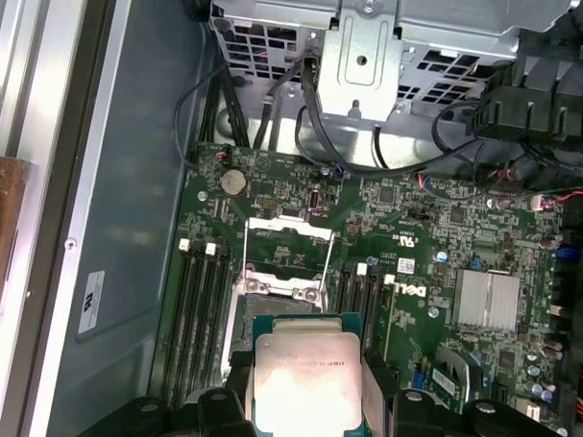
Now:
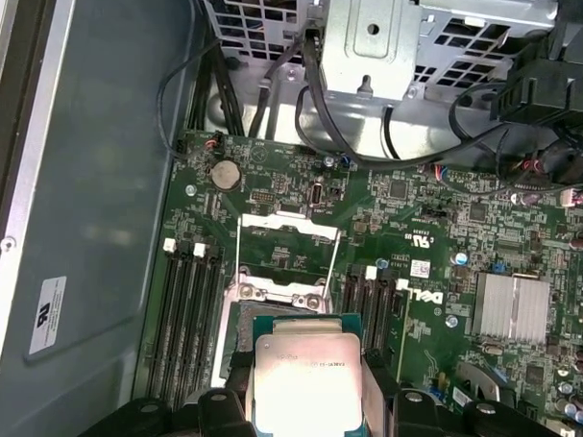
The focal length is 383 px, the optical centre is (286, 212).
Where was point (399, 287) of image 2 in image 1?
[386, 282]
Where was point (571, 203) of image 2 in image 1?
[540, 207]
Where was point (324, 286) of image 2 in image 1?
[320, 281]
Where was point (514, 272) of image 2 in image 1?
[489, 268]
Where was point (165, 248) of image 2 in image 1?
[180, 247]
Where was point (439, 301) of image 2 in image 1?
[422, 294]
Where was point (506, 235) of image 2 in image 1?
[482, 236]
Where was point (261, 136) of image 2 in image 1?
[265, 147]
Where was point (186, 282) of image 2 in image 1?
[199, 278]
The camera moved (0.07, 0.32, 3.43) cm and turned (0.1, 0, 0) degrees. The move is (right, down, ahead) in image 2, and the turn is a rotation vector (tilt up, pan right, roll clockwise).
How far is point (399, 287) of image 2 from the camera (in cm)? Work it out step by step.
In image 1: (386, 282)
Lens distortion: small
Corrected for the turn = (386, 282) rotated by (-0.1, 0, 0) degrees = (386, 283)
Parallax in x = 386 − 399 = -13 px
Pixels from centre = 386 − 286 = 100 px
Depth = (focal length × move right − pixels from centre × move ahead) / parallax = (383 × 0.07 − 100 × 3.43) / (-13) = (26.81 − 343) / (-13) = -316.19 / (-13) = 24.3 cm
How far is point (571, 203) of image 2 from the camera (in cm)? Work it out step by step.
In image 1: (540, 207)
Lens distortion: small
Corrected for the turn = (540, 207) rotated by (-0.1, 0, 0) degrees = (540, 208)
Parallax in x = 540 − 571 = -31 px
Pixels from centre = 540 − 286 = 254 px
Depth = (focal length × move right − pixels from centre × move ahead) / parallax = (383 × 0.07 − 254 × 3.43) / (-31) = (26.81 − 871.22) / (-31) = -844.41 / (-31) = 27.2 cm
